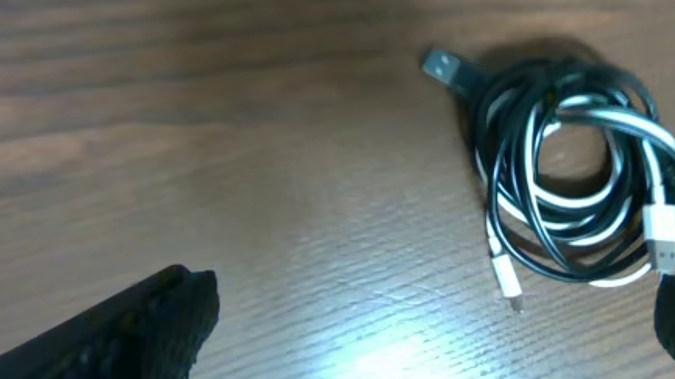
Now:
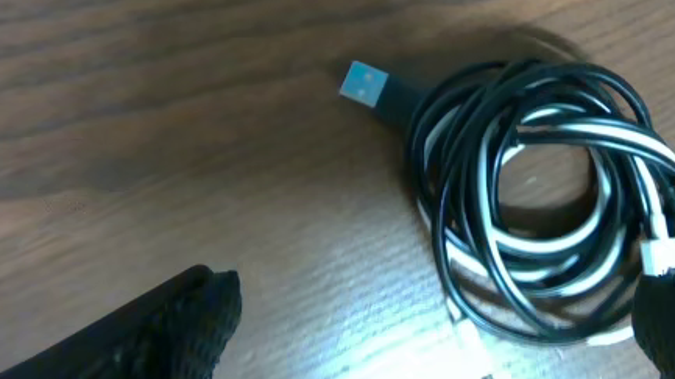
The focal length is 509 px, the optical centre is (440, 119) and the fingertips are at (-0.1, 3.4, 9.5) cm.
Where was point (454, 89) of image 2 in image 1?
[510, 76]
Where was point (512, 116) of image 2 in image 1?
[552, 100]
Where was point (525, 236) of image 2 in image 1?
[557, 194]
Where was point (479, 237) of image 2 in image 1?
[523, 192]
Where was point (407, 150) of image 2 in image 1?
[472, 119]
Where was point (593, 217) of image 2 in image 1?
[608, 185]
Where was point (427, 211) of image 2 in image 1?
[485, 167]
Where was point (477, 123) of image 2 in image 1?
[526, 104]
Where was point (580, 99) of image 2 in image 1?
[604, 92]
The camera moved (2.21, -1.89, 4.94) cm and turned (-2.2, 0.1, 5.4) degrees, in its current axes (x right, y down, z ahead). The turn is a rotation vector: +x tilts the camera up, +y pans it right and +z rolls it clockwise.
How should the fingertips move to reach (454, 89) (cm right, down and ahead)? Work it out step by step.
Match in image 1: (510, 76)
Lens distortion: small
Corrected for the turn = (510, 76) rotated by (2.2, -0.1, -5.4) degrees = (504, 50)
Parallax in x = 504 - 454 = 50 px
Pixels from centre = 504 - 440 = 64 px
Depth = (focal length · move right - pixels from centre · move ahead) / parallax = (509 · 2.21 - 64 · 4.94) / 50 = (1124.89 - 316.16) / 50 = 808.73 / 50 = 16.2 cm
Right of the camera = (x - centre x) · depth / focal length = (454 - 440) · 16.2 / 509 = 0.4 cm
Down from the camera = (y - centre y) · depth / focal length = (89 - 119) · 16.2 / 509 = -1.0 cm
Offset = (right, down, depth) - fingertips = (0.4, -1.0, 16.2) - (-0.1, 3.4, 9.5) = (0.5, -4.4, 6.7) cm
Would the fingertips close on that exact spot? no
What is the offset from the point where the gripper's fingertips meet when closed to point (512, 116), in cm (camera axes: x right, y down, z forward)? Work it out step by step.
Match in image 1: (552, 100)
Lens distortion: small
Corrected for the turn = (552, 100) rotated by (2.2, -0.1, -5.4) degrees = (548, 70)
Parallax in y = 70 - 116 = -46 px
Pixels from centre = 70 - 119 = -49 px
Depth = (focal length · move down - pixels from centre · move ahead) / parallax = (509 · (-1.89) - (-49) · 4.94) / (-46) = (-962.01 - (-242.06)) / (-46) = -719.95 / (-46) = 15.7 cm
Right of the camera = (x - centre x) · depth / focal length = (512 - 440) · 15.7 / 509 = 2.2 cm
Down from the camera = (y - centre y) · depth / focal length = (116 - 119) · 15.7 / 509 = -0.1 cm
Offset = (right, down, depth) - fingertips = (2.2, -0.1, 15.7) - (-0.1, 3.4, 9.5) = (2.3, -3.5, 6.2) cm
Would the fingertips close on that exact spot? no
